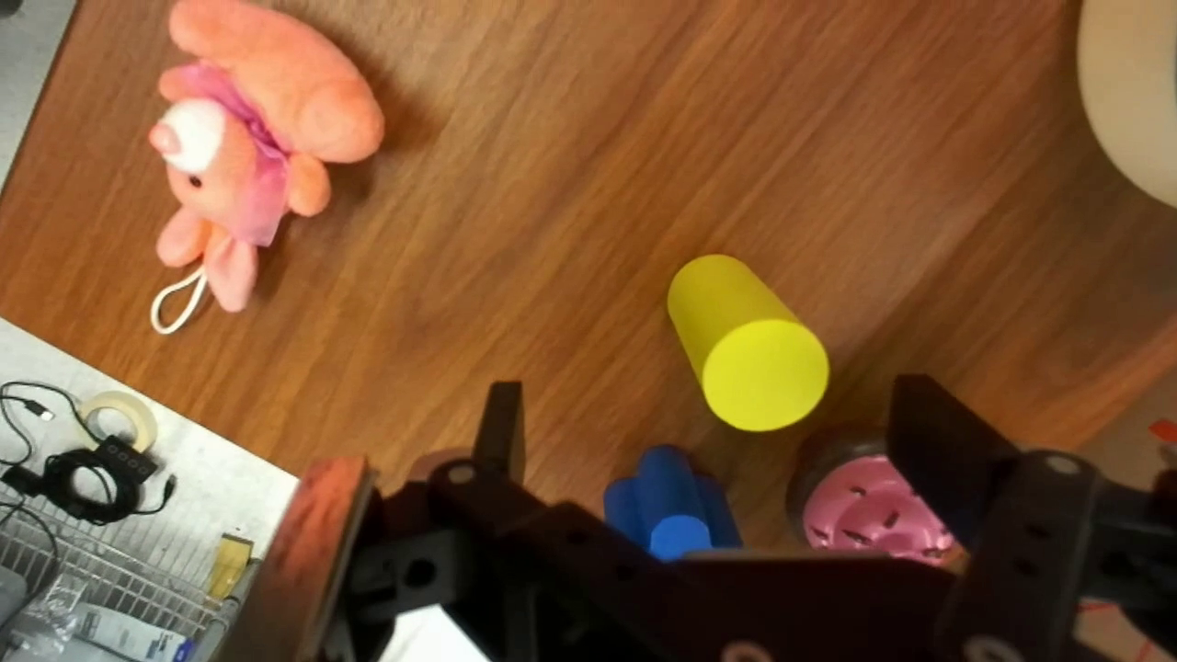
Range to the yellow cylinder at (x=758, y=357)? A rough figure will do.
~15 centimetres

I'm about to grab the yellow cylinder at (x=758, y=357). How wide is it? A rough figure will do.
~3 centimetres

